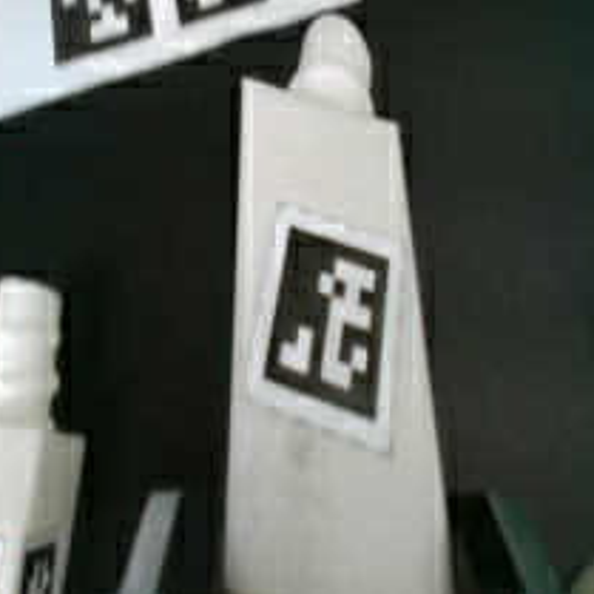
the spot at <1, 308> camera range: 15.6 cm
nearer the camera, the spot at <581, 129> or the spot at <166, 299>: the spot at <166, 299>
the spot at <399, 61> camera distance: 24.0 cm
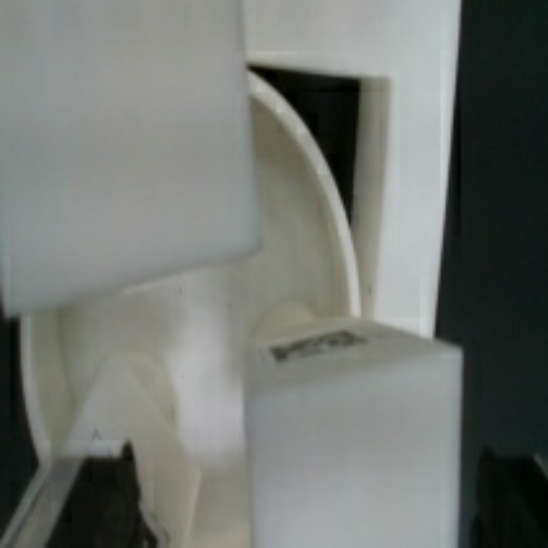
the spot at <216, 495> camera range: 15.0 cm
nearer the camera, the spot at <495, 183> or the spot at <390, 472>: the spot at <390, 472>
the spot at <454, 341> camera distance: 16.8 cm
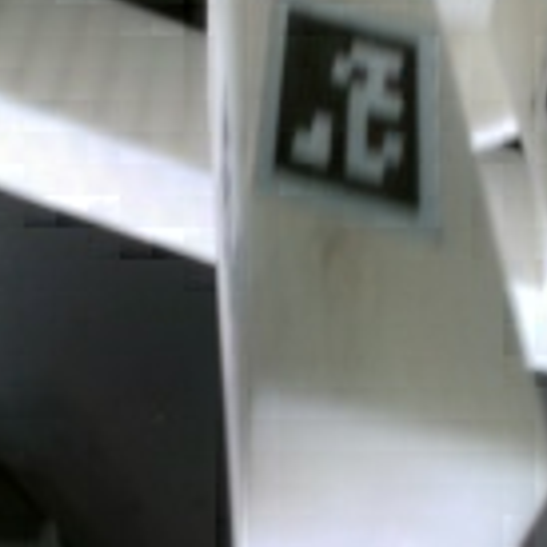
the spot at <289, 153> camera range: 8.6 cm
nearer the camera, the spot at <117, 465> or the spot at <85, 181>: the spot at <85, 181>
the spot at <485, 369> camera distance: 7.8 cm
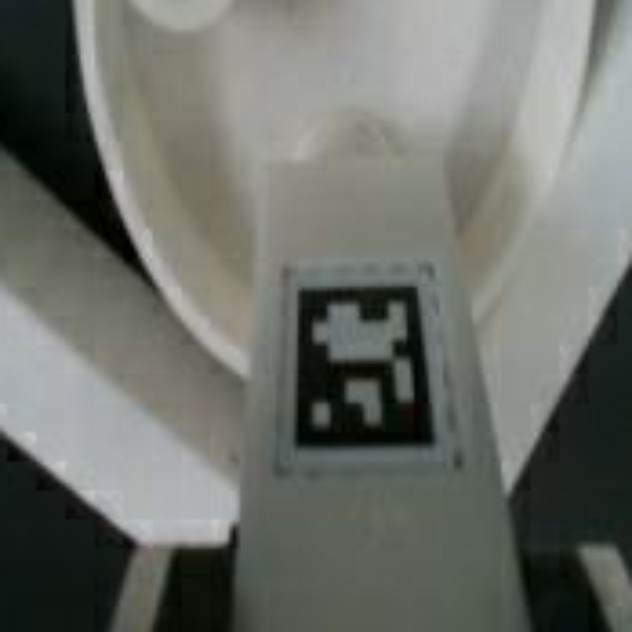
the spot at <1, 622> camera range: 18.9 cm
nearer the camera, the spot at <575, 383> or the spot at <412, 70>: the spot at <412, 70>
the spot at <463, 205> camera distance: 14.0 cm
